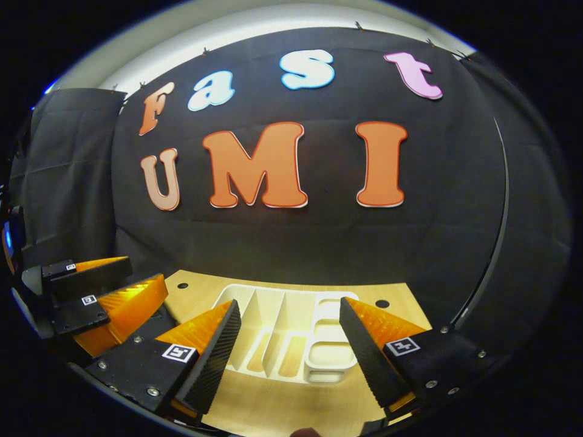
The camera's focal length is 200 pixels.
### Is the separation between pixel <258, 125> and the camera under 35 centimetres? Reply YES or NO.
NO

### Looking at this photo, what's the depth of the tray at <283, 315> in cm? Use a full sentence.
The tray at <283, 315> appears at a camera distance of 48.4 centimetres.

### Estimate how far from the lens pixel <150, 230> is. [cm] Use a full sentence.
Relative to the camera, pixel <150, 230> sits at a depth of 85.2 centimetres.

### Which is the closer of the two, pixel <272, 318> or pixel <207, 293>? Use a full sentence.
Of pixel <272, 318> and pixel <207, 293>, the camera is closer to pixel <272, 318>.

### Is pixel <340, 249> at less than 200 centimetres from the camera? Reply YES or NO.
YES

